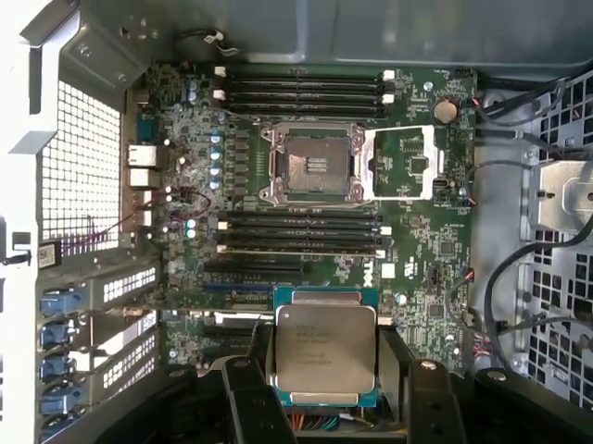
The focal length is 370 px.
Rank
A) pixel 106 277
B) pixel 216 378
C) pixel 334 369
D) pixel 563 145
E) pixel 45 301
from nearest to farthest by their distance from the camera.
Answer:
1. pixel 216 378
2. pixel 334 369
3. pixel 45 301
4. pixel 106 277
5. pixel 563 145

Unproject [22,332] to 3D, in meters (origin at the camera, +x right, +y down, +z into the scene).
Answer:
(-0.145, 0.056, 0.191)

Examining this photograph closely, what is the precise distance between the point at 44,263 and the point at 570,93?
1.312 feet

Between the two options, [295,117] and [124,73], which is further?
[295,117]

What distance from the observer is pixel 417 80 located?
0.331 meters

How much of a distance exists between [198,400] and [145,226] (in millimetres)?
259

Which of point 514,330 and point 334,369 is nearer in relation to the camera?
point 334,369

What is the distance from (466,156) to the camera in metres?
0.333

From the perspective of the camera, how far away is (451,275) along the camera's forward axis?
338 millimetres

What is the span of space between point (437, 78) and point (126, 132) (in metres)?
0.279

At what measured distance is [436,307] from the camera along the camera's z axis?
33.9 centimetres

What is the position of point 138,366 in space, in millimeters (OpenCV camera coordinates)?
(-132, 117, 301)

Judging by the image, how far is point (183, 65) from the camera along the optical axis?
323 mm

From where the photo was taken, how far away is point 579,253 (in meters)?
0.284

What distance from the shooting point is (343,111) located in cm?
33.0

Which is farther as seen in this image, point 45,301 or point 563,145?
point 563,145

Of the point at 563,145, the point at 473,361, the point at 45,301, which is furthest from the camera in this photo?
the point at 473,361

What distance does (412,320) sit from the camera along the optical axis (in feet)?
1.114

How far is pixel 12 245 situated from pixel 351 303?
6.93 inches

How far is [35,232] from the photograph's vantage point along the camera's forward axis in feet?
0.622

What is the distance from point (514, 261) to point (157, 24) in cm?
36.0

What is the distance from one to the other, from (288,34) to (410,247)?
0.209 meters

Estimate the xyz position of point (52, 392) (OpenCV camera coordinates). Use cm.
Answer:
(-14.9, 10.2, 22.1)
